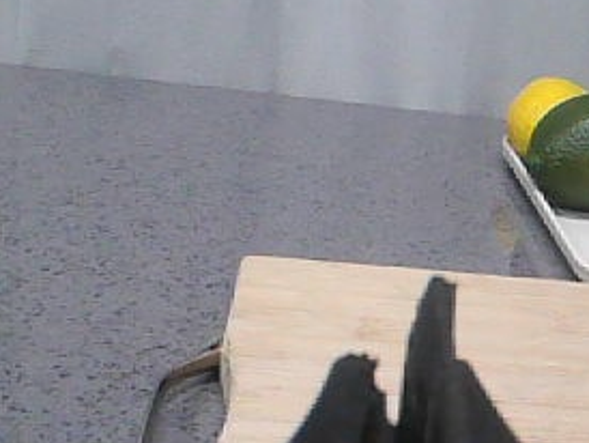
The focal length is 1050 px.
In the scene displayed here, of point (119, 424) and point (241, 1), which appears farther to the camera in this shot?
point (241, 1)

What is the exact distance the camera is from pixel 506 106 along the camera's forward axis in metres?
0.781

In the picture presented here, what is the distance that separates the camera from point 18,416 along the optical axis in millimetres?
329

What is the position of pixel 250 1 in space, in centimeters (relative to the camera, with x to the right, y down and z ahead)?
(-3.1, -15.7, 75.3)

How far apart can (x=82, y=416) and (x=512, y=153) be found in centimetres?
36.8

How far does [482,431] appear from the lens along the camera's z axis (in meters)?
0.099

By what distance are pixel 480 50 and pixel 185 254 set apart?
38.3cm

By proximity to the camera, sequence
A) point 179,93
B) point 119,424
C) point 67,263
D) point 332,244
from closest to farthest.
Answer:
point 119,424 < point 67,263 < point 332,244 < point 179,93

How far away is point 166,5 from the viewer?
753mm

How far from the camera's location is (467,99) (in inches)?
30.73

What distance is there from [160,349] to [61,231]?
12.3 cm

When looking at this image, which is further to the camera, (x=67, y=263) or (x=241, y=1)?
(x=241, y=1)

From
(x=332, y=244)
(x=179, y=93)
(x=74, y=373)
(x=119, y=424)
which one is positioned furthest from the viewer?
(x=179, y=93)

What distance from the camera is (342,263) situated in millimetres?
469

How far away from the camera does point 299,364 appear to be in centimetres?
33.8

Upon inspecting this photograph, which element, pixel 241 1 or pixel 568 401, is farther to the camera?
pixel 241 1

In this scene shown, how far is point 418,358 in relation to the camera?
0.415 ft

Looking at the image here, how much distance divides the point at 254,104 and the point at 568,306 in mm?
384

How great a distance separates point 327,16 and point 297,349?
452 mm

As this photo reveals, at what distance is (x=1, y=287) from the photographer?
416mm

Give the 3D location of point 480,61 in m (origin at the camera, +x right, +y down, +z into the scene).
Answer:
(0.138, -0.119, 0.770)

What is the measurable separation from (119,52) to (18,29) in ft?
0.225

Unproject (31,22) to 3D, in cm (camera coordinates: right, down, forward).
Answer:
(-18.1, -13.8, 75.5)
